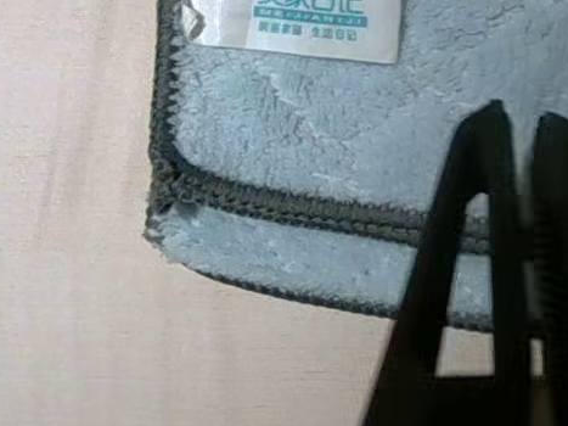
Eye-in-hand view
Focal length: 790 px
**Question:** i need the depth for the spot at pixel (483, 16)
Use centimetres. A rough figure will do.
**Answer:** 15 centimeters, roughly.

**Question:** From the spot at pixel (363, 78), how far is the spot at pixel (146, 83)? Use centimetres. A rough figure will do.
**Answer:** My estimate is 6 centimeters.

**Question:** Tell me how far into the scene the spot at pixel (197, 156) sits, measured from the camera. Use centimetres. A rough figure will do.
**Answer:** Approximately 17 centimeters.

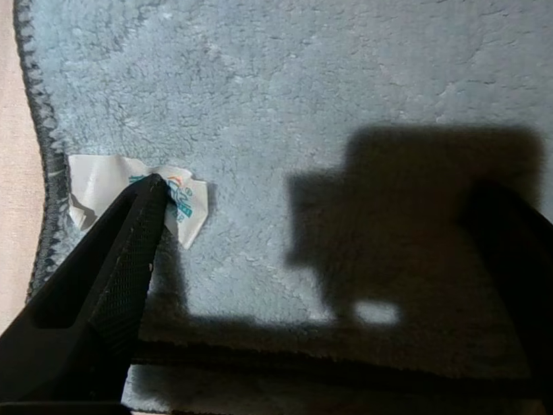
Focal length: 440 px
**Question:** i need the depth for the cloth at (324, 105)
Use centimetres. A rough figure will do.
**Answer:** 11 centimeters, roughly.

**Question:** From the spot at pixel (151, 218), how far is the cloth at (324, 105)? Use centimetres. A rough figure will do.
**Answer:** My estimate is 5 centimeters.

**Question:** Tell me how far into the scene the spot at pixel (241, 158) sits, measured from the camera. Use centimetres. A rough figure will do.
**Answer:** Approximately 11 centimeters.

